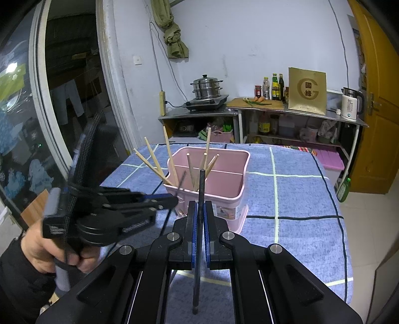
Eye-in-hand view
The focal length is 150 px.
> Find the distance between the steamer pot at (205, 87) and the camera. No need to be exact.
about 120 cm
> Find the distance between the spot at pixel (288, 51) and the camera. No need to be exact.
about 92 cm
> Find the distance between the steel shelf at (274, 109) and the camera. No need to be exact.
about 92 cm
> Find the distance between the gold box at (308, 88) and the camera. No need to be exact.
about 73 cm
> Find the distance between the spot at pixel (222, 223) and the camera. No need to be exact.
about 9 cm
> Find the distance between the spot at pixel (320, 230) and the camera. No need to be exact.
about 22 cm
